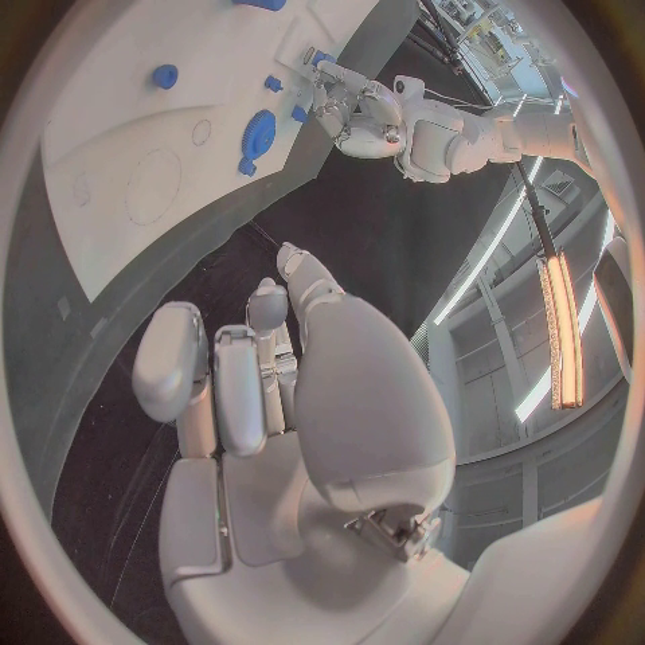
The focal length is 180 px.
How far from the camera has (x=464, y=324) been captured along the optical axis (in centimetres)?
245.1

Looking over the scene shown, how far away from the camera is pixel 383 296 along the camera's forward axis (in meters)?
1.17

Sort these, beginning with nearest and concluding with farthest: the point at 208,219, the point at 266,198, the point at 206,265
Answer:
the point at 208,219
the point at 266,198
the point at 206,265

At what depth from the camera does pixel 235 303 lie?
0.76 meters

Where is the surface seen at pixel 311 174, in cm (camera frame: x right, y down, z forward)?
(-1.9, -44.3, 59.2)

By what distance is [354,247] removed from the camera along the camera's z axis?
99.3 centimetres

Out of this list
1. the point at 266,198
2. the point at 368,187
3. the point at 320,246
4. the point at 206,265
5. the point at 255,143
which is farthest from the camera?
the point at 320,246

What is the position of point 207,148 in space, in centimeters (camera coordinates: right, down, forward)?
(-11.4, -14.6, 13.6)

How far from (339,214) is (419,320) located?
0.91m

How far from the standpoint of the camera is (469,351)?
7.238 feet

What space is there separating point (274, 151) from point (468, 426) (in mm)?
2991

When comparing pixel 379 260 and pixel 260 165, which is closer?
pixel 260 165

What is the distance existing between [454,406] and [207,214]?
268.6cm

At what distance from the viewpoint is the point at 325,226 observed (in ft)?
3.04

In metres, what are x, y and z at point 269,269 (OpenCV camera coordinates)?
(-0.228, -0.205, 0.852)

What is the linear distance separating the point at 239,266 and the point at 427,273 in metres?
1.15

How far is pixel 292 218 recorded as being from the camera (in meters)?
0.89

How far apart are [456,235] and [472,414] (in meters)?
2.14

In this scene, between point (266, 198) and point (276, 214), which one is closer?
point (266, 198)

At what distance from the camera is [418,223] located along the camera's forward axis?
0.90 metres

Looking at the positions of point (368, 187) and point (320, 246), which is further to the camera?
point (320, 246)

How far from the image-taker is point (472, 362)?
2.12m

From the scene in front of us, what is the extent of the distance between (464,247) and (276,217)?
4.053ft
